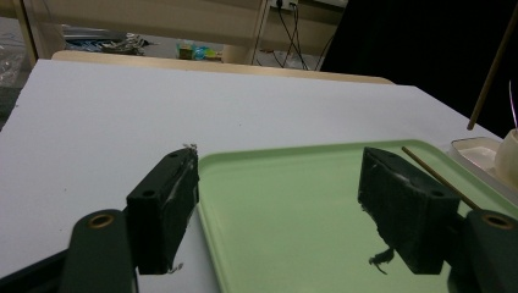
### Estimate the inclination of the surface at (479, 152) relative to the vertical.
87 degrees.

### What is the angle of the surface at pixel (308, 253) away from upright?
90 degrees.

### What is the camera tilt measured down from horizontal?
36 degrees.

